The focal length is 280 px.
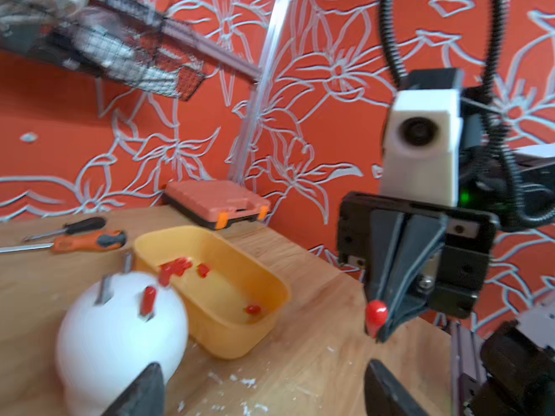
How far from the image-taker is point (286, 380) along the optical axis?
14.75 inches

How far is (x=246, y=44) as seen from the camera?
2.738ft

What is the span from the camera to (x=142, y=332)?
9.26 inches

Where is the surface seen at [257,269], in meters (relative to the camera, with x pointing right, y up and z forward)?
(-0.037, -0.102, 0.495)

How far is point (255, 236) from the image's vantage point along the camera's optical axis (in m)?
0.756

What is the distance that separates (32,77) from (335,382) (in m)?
0.661

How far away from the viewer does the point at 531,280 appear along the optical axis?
0.635 metres

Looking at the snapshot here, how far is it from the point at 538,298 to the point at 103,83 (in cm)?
99.8

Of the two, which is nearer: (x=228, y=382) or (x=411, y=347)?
(x=228, y=382)

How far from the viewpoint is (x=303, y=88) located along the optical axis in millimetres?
863

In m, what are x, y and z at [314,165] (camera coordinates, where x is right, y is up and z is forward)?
(0.110, 0.120, 0.863)

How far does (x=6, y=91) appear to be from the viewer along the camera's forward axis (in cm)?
42.8

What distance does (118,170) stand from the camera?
63.8 cm

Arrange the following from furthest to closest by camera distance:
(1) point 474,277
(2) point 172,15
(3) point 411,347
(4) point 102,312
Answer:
(2) point 172,15 > (3) point 411,347 > (4) point 102,312 > (1) point 474,277

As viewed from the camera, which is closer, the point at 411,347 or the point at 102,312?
the point at 102,312

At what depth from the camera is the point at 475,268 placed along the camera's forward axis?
203 mm

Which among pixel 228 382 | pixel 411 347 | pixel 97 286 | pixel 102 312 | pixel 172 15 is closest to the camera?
pixel 102 312

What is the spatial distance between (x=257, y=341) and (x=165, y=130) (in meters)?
0.552

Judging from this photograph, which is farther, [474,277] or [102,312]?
[102,312]

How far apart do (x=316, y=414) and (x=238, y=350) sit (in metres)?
0.119

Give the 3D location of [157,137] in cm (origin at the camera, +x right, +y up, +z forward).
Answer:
(-30.3, 16.7, 69.9)

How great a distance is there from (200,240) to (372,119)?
1.767 feet

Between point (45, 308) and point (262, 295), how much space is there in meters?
0.306
